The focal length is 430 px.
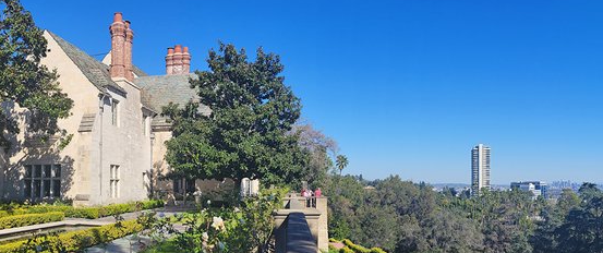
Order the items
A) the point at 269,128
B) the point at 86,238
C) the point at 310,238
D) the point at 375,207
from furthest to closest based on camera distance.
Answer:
the point at 375,207 → the point at 269,128 → the point at 86,238 → the point at 310,238

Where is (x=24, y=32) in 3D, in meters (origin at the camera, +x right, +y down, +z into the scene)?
(-12.20, -4.15, 18.92)

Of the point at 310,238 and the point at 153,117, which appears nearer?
the point at 310,238

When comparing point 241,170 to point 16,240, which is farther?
point 241,170

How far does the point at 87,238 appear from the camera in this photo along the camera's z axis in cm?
1056

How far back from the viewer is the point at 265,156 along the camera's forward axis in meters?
21.8

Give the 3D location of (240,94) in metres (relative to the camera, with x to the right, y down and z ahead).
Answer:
(-3.39, -1.78, 23.72)

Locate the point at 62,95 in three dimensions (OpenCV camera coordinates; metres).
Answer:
(-11.78, -1.53, 21.17)

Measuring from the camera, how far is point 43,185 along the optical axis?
24.1m

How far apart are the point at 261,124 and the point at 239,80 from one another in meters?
2.94

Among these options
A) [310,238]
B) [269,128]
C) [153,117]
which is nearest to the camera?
[310,238]

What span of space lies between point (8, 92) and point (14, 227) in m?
6.21

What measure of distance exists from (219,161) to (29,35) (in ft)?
33.5

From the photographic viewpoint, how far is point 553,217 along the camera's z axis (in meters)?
47.3

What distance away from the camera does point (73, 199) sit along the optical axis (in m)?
23.0

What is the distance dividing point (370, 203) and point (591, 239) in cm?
3487

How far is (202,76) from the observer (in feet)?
80.5

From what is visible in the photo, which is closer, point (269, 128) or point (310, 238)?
point (310, 238)

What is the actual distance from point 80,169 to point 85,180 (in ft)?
2.32

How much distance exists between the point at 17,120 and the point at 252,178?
1413 cm

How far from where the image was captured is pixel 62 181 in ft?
77.0

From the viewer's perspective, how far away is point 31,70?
19828 millimetres

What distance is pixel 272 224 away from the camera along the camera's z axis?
868cm
